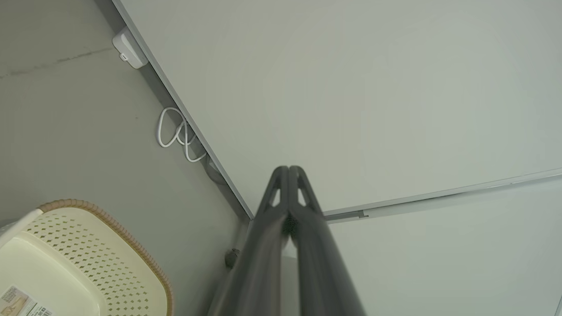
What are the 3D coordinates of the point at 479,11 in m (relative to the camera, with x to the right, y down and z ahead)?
(0.442, -0.326, 0.508)

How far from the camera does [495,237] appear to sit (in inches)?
34.21

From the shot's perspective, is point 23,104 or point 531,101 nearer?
point 23,104

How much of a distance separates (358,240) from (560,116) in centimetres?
74.5

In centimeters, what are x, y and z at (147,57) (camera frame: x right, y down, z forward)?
(-36.2, -27.4, 68.4)

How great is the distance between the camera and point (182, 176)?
79.4cm

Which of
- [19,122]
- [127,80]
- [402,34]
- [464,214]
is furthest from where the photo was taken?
[464,214]

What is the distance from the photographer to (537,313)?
1.12 meters

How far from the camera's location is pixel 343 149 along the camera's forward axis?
76.1cm

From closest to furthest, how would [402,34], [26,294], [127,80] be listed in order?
[26,294] < [402,34] < [127,80]

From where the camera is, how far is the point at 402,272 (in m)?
1.07

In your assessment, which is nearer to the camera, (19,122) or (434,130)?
(19,122)

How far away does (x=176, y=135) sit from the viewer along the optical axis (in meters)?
0.80

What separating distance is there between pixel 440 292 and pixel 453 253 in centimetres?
30.8

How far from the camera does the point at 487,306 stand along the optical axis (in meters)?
1.13

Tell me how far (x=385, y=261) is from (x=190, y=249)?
79.2 cm

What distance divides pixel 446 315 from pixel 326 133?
1255mm

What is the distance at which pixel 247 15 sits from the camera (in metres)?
0.59

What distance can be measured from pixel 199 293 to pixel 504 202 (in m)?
1.02

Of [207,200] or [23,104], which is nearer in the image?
[23,104]

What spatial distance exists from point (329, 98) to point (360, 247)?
66.5cm

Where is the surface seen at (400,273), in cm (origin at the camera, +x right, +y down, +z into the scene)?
(53.5, 51.7, 107.3)

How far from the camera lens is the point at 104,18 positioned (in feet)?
2.15
